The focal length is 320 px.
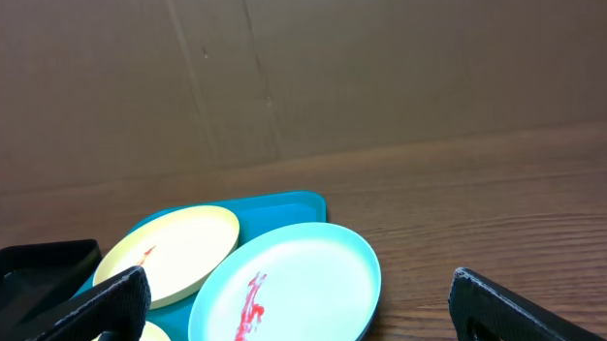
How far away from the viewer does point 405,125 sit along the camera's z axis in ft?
1.940

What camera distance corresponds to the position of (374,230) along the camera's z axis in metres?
0.393

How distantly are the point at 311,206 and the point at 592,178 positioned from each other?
0.364 meters

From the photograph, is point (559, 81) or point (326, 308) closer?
point (326, 308)

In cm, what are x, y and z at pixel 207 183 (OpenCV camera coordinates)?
(-19.1, 2.6, 62.1)

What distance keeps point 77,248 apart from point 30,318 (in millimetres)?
116

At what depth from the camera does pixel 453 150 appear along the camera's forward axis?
0.544 m

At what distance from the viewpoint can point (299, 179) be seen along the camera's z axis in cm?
55.7

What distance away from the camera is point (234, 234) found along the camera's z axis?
0.429 metres

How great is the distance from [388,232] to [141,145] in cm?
57.1

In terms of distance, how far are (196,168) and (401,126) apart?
0.442 meters

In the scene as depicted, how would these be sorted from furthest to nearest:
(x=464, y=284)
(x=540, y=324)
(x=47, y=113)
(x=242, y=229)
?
1. (x=47, y=113)
2. (x=242, y=229)
3. (x=464, y=284)
4. (x=540, y=324)

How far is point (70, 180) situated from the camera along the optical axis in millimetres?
762

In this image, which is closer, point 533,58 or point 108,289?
point 108,289

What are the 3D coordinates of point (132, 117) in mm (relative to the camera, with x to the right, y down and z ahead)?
(-367, -113, 663)

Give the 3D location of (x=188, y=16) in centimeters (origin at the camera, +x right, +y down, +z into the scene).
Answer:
(-20.8, -27.8, 56.0)

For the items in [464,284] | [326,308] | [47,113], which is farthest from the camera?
[47,113]

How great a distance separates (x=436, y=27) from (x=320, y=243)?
406 millimetres

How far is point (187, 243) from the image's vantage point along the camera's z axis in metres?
0.439

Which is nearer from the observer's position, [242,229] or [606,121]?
[242,229]

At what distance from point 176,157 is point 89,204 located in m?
0.198

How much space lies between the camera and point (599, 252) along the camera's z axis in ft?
0.988

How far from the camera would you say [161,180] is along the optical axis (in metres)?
0.678
